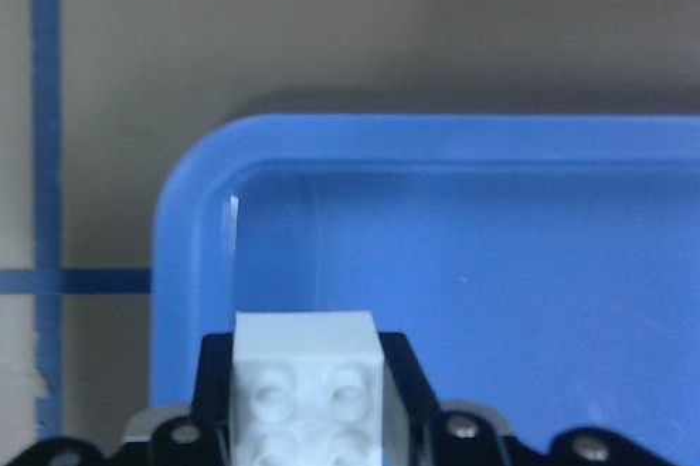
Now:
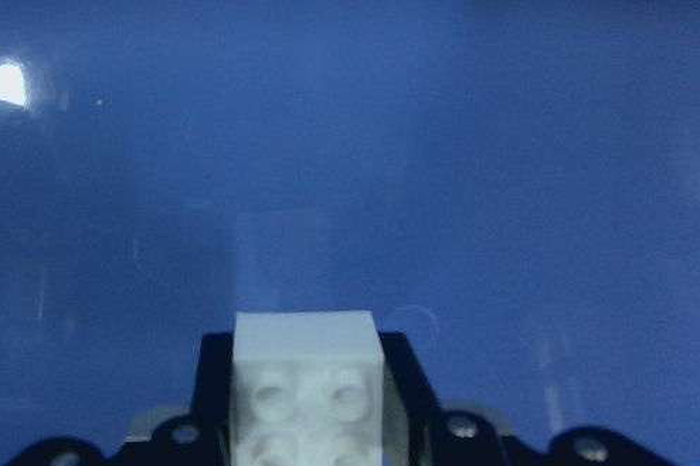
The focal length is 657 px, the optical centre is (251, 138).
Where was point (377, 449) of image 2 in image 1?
moved
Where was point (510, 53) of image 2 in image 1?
out of view
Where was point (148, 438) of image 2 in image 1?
on the gripper
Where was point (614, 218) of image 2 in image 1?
out of view
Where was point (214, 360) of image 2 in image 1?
on the gripper
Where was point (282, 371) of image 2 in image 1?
moved
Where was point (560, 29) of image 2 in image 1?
out of view
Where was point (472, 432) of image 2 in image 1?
on the gripper
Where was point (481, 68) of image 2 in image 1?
out of view
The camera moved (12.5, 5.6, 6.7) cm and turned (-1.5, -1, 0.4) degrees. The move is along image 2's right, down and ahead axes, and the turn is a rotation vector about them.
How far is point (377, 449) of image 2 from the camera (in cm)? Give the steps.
Match in image 1: it moved, so can't triangulate
Depth by eye ~ 14.0 cm
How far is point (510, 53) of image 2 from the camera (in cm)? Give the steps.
Match in image 1: out of view, so can't triangulate
Depth by eye ~ 17.8 cm
